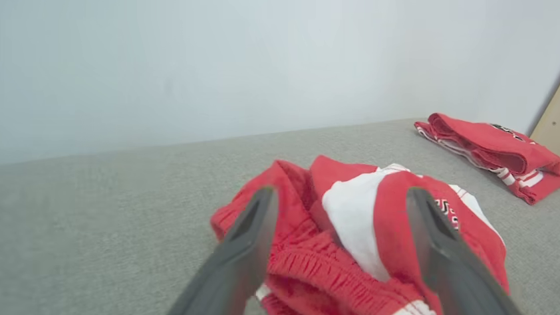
**Question:** From the camera, how far is the ribbed waistband seen at (336, 279) in inches?
**Answer:** 6.3

**Question:** From the camera, how far is the point at (75, 220) in inches?
**Answer:** 9.5

**Question:** From the camera, how far is the point at (429, 244) in inches?
**Answer:** 3.2

**Question:** From the camera, how far is the point at (12, 6) in inches?
**Answer:** 14.7

**Question:** From the camera, how far is the point at (294, 0) in inches?
**Answer:** 19.5

**Question:** From the camera, how far is the point at (370, 36) in inches?
**Answer:** 23.2

